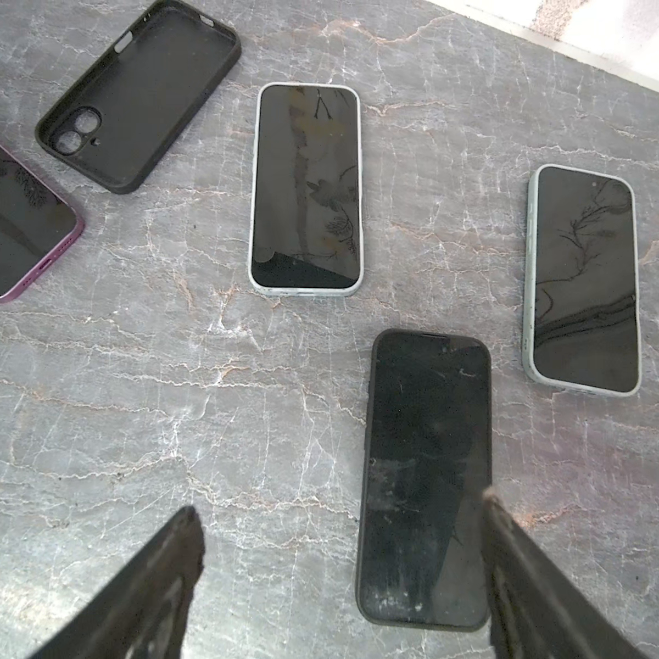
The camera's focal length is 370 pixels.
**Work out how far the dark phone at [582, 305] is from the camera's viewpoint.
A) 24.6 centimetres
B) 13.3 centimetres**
A

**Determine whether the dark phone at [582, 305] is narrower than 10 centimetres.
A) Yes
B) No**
A

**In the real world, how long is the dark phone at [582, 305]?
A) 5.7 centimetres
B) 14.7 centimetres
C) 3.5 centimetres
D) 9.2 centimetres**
B

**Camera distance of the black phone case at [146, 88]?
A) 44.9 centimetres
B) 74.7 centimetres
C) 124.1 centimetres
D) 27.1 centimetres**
D

